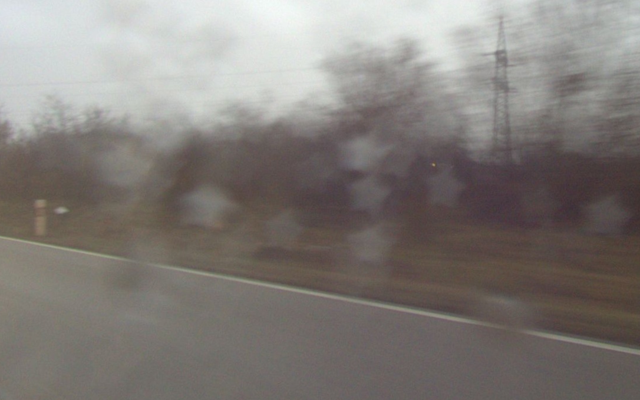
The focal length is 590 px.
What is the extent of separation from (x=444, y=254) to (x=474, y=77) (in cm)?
422

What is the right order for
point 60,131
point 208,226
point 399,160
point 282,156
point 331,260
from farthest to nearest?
point 60,131, point 208,226, point 282,156, point 399,160, point 331,260

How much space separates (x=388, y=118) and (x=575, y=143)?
5.31m

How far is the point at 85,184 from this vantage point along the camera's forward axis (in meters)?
25.8

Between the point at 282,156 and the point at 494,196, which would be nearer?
the point at 494,196

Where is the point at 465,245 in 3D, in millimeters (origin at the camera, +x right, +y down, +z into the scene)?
(2573, 795, 10212)

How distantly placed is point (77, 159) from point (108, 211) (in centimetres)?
485

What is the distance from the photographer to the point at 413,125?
12.4 m

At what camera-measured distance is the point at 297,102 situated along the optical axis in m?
19.7

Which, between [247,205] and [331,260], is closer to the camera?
[331,260]

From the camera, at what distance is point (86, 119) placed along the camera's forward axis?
35913 millimetres

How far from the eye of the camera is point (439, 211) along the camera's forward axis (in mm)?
11660

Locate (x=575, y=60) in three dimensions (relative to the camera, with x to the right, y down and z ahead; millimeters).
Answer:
(5696, -3022, 12391)

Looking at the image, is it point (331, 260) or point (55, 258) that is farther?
point (55, 258)

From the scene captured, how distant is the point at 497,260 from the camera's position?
9499 mm

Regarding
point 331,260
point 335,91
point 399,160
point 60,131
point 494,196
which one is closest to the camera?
point 494,196

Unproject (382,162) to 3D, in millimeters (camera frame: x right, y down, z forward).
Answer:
(1437, -820, 13302)

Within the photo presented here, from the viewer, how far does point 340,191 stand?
13868mm

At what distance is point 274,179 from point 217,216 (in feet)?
8.25

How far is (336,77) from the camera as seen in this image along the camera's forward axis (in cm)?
1852

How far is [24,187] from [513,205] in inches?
1131

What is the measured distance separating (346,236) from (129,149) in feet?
48.2

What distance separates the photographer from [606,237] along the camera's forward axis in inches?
346
